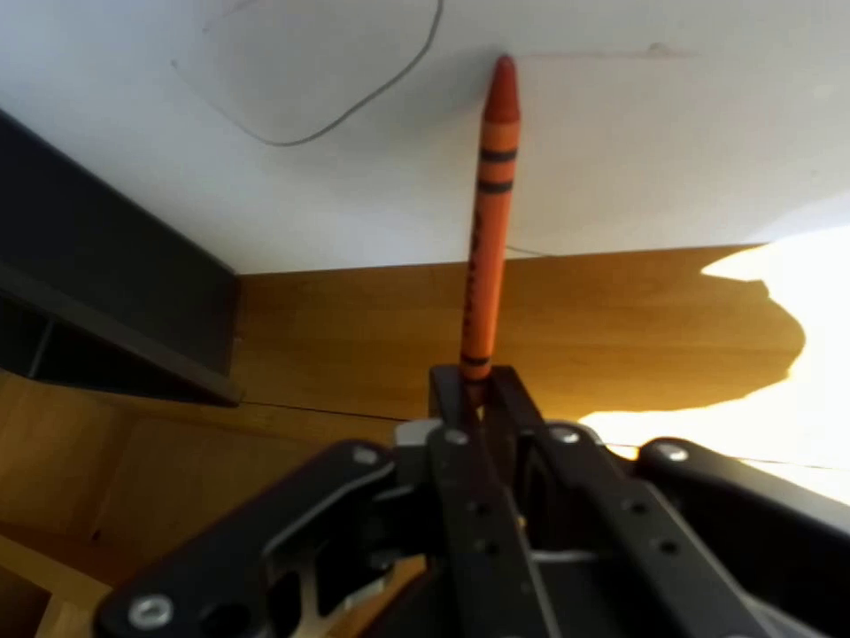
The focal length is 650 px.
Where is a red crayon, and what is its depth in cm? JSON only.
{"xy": [490, 221], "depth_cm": 13.4}
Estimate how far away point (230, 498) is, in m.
0.55
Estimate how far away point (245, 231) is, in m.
0.22
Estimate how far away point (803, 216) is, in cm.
14.2
